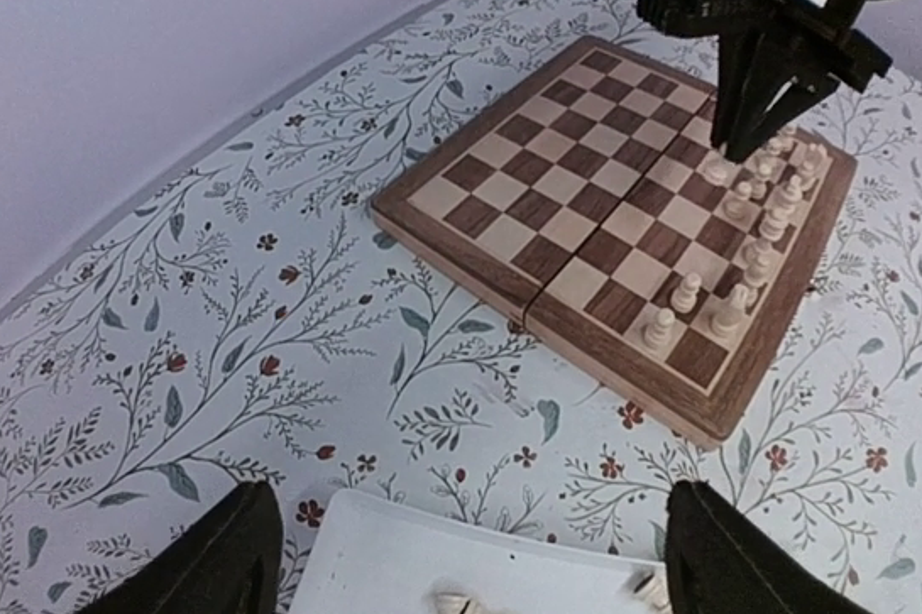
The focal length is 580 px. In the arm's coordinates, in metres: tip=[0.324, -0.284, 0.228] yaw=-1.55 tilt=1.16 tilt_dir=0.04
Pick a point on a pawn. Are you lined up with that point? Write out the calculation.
Pawn: pixel (657, 334)
Going straight down, the gripper lands at: (495, 596)
Offset right in the picture ≈ 0.097 m
Offset up in the picture ≈ 0.137 m
Picture right, in the arm's axes = (cos(yaw), sin(yaw)) = (cos(-1.55), sin(-1.55)) = (0.021, -1.000)
Picture up, in the arm's axes = (-sin(yaw), cos(yaw)) = (1.000, 0.021)
Move = offset right * picture right + offset up * picture up = 0.097 * (0.021, -1.000) + 0.137 * (1.000, 0.021) = (0.139, -0.094) m
New position = tip + move = (0.324, -0.284) + (0.139, -0.094) = (0.463, -0.378) m
Length of the move = sqrt(0.139^2 + (-0.094)^2) = 0.168 m
Lined up (within 0.02 m)? 0.168 >= 0.02, so no
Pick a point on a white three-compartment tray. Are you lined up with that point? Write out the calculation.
White three-compartment tray: pixel (383, 557)
Going straight down, the gripper lands at: (495, 596)
Offset right in the picture ≈ -0.062 m
Offset up in the picture ≈ 0.021 m
Picture right, in the arm's axes = (cos(yaw), sin(yaw)) = (cos(-1.55), sin(-1.55)) = (0.021, -1.000)
Picture up, in the arm's axes = (-sin(yaw), cos(yaw)) = (1.000, 0.021)
Move = offset right * picture right + offset up * picture up = -0.062 * (0.021, -1.000) + 0.021 * (1.000, 0.021) = (0.020, 0.062) m
New position = tip + move = (0.324, -0.284) + (0.020, 0.062) = (0.344, -0.222) m
Length of the move = sqrt(0.020^2 + 0.062^2) = 0.065 m
Lined up (within 0.02 m)? 0.065 >= 0.02, so no
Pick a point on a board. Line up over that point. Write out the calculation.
Board: pixel (570, 207)
Going straight down, the gripper lands at: (495, 596)
Offset right in the picture ≈ 0.058 m
Offset up in the picture ≈ 0.246 m
Picture right, in the arm's axes = (cos(yaw), sin(yaw)) = (cos(-1.55), sin(-1.55)) = (0.021, -1.000)
Picture up, in the arm's axes = (-sin(yaw), cos(yaw)) = (1.000, 0.021)
Move = offset right * picture right + offset up * picture up = 0.058 * (0.021, -1.000) + 0.246 * (1.000, 0.021) = (0.247, -0.053) m
New position = tip + move = (0.324, -0.284) + (0.247, -0.053) = (0.571, -0.337) m
Length of the move = sqrt(0.247^2 + (-0.053)^2) = 0.253 m
Lined up before moving (within 0.02 m)? 0.253 >= 0.02, so no
